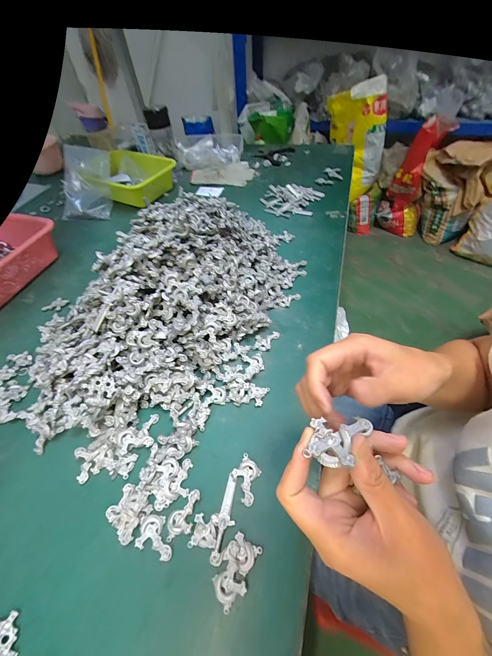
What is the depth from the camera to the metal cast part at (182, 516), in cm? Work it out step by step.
Edges: (198, 490), (168, 542)
Physical size across the line of sight ≈ 6.6 cm
Size in pixels = sqrt((198 - 168)^2 + (542 - 490)^2) = 60 px
Focal length ≈ 260 px
Distance = focal length * physical size / size in pixels = 260 * 6.6 / 60 = 28.6 cm
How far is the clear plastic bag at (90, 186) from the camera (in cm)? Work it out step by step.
Edges: (88, 147), (87, 219)
Physical size across the line of sight ≈ 20.3 cm
Size in pixels = sqrt((88 - 87)^2 + (219 - 147)^2) = 72 px
Distance = focal length * physical size / size in pixels = 260 * 20.3 / 72 = 73.3 cm
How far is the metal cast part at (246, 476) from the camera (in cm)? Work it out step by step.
Edges: (245, 453), (249, 507)
Physical size across the line of sight ≈ 6.3 cm
Size in pixels = sqrt((249 - 245)^2 + (507 - 453)^2) = 54 px
Distance = focal length * physical size / size in pixels = 260 * 6.3 / 54 = 30.3 cm
